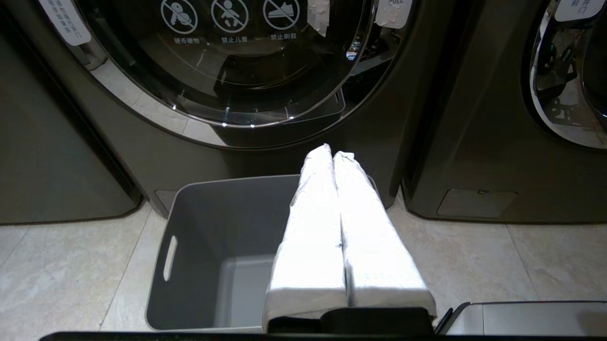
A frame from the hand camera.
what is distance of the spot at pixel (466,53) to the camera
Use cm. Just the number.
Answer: 50.9
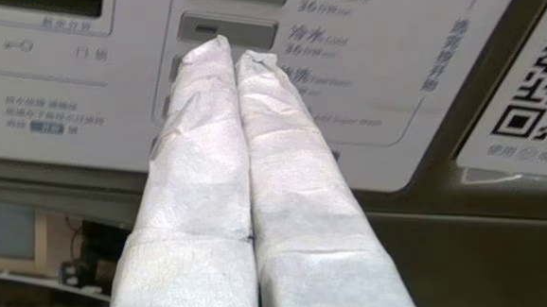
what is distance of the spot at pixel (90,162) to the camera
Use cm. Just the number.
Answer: 19.8
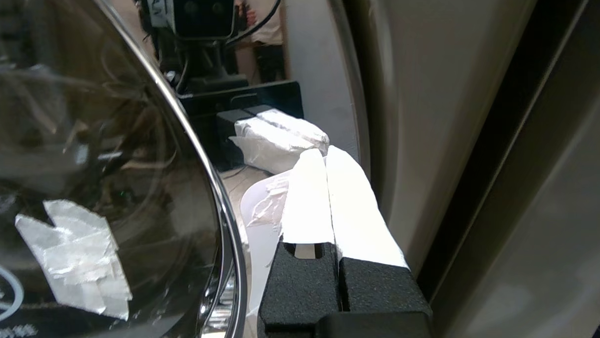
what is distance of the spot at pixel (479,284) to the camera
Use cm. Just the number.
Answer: 22.9
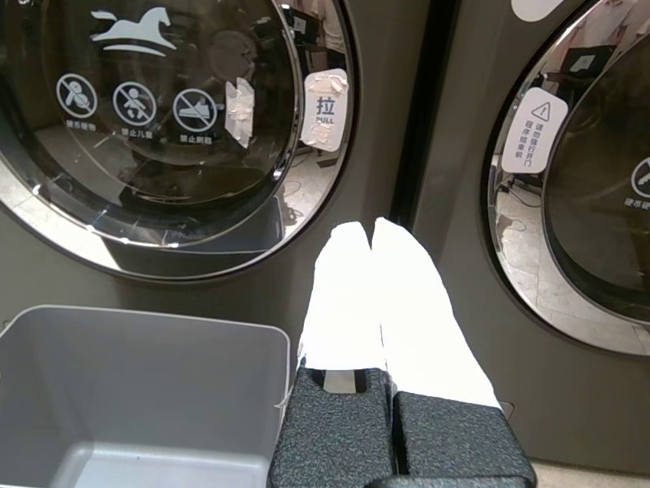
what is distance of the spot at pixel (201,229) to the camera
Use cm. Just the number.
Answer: 70.9
